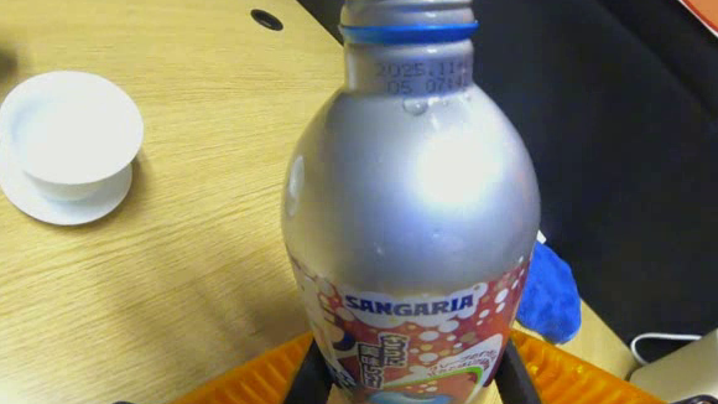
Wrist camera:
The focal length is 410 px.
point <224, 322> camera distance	8 inches
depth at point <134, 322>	7 inches
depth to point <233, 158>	11 inches
